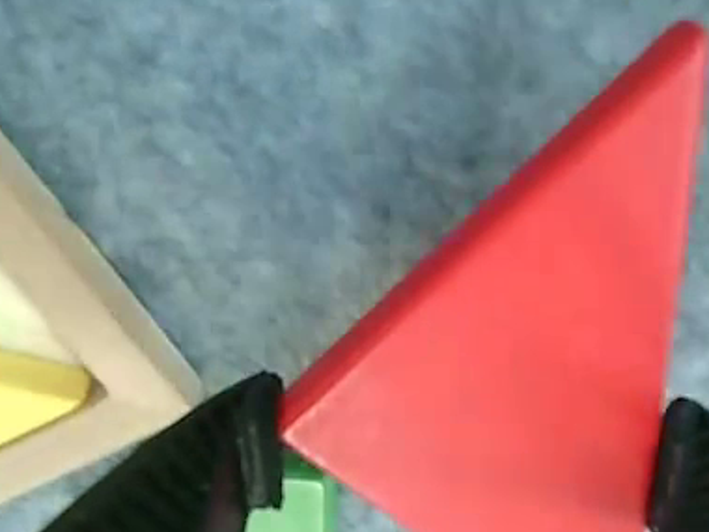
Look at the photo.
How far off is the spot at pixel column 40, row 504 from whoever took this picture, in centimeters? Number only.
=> 16.2
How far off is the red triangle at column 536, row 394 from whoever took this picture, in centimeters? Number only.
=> 10.9
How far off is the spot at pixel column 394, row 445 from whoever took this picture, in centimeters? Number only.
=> 11.1
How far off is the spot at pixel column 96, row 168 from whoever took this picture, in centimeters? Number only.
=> 12.8
